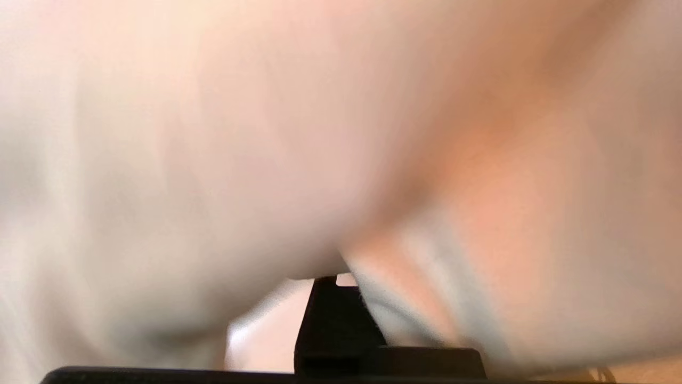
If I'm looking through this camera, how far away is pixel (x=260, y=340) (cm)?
About 25.1 centimeters
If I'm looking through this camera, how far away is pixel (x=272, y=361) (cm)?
About 24.5 centimeters
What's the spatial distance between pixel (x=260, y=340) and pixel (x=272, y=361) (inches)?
About 0.7 inches
